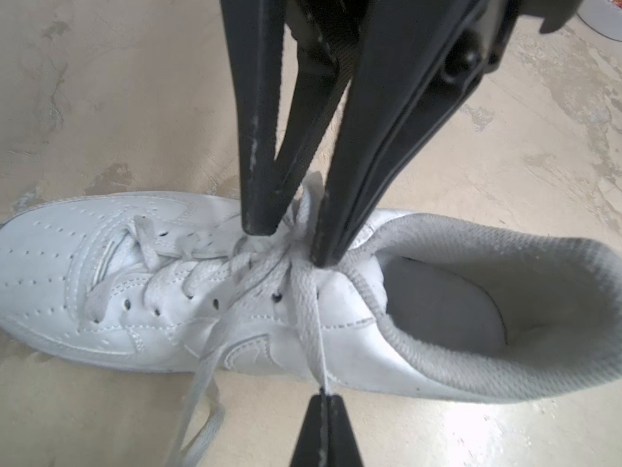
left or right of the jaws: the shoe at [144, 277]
left
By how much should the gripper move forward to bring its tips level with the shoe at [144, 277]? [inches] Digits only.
2
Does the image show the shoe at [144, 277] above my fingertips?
yes
